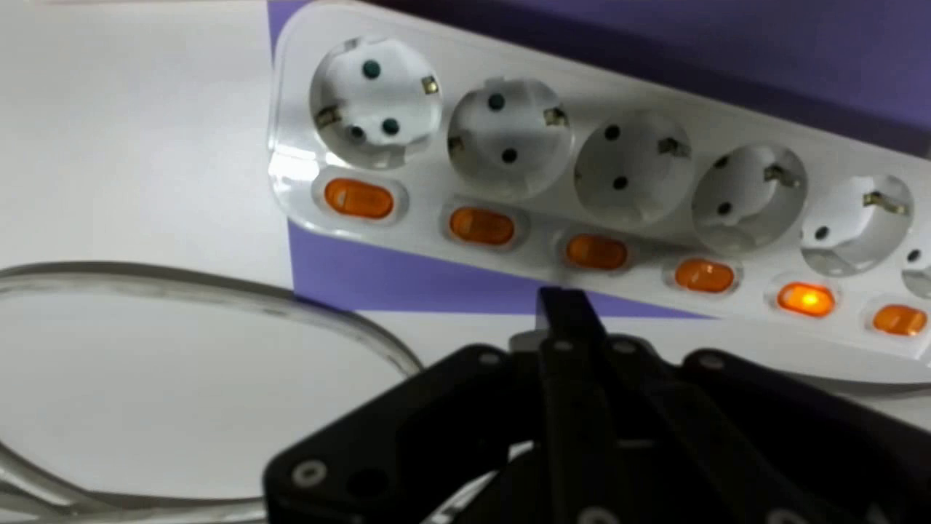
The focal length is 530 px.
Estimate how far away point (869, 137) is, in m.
0.22
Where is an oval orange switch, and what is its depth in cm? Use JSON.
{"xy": [357, 199], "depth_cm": 17.2}
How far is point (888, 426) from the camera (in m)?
0.10
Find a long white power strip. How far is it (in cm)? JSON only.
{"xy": [486, 155], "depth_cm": 18.4}
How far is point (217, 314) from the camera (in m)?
0.23
